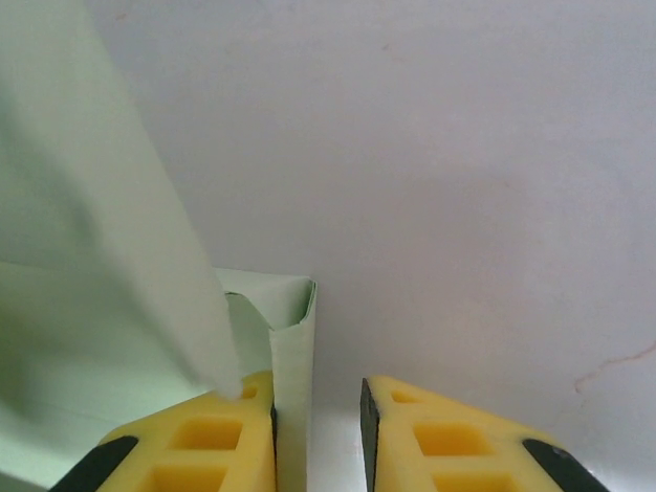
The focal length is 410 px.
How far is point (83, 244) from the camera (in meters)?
0.110

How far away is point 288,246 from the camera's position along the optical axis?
4.36 inches

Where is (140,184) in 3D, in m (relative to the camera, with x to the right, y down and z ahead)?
(-0.054, -0.018, 0.118)

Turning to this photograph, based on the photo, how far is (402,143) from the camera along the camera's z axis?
0.328 ft

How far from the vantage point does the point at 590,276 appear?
9.0 cm

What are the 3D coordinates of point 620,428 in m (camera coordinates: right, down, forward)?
(0.065, 0.041, 0.091)

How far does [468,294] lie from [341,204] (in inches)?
1.51

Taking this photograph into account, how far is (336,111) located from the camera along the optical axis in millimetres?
104

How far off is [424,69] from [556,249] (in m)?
0.051

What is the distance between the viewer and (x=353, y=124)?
10.3cm

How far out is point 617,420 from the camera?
91mm

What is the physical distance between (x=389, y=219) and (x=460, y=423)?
50 millimetres

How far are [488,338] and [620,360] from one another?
2.7cm

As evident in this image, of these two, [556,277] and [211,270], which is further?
[211,270]

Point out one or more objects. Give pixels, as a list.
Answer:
- green corner wall [290,341]

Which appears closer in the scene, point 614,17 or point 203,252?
point 614,17

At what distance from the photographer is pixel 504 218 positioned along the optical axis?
3.72 inches
